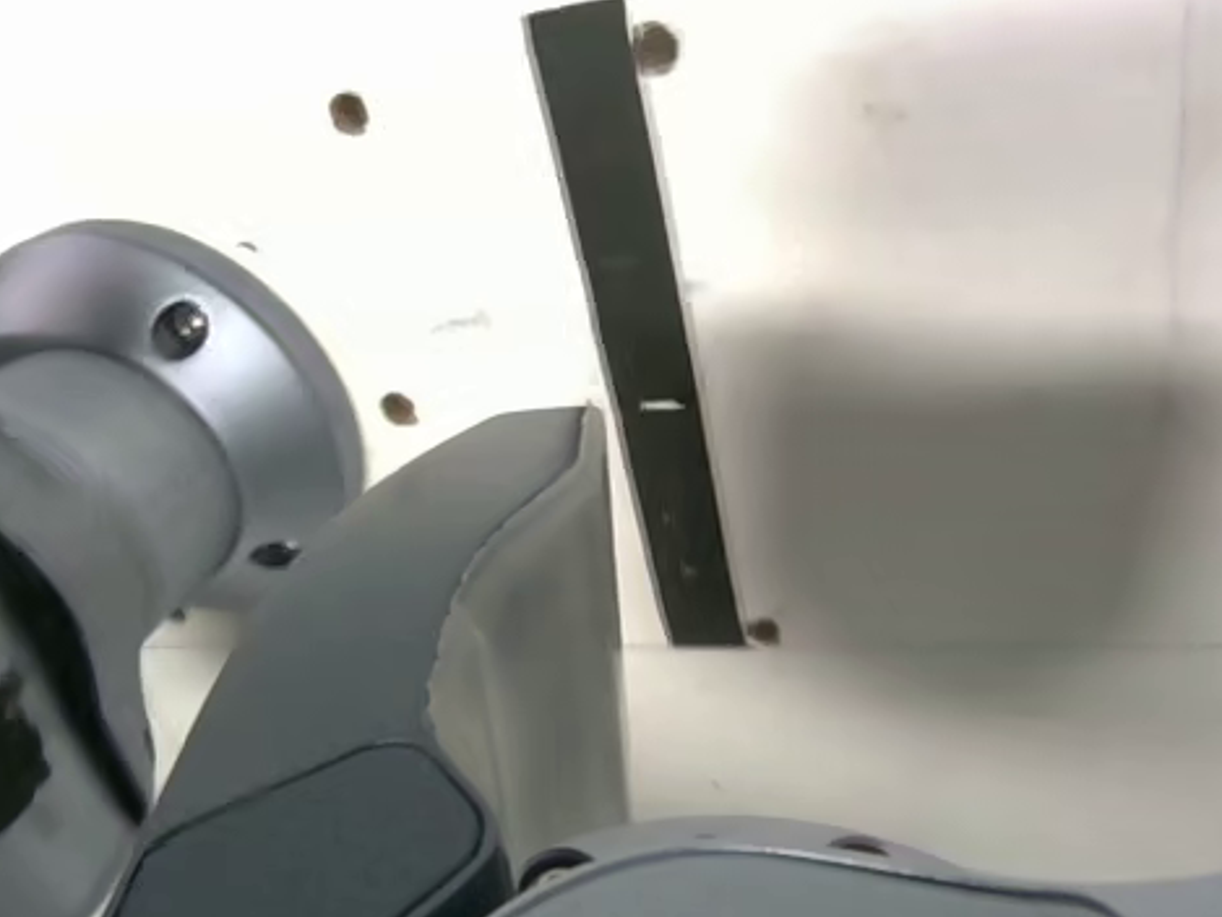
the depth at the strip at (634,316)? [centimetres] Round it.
The depth is 21 centimetres.
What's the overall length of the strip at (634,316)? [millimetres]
Approximately 148 millimetres.
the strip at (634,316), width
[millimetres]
The strip at (634,316): about 20 millimetres.
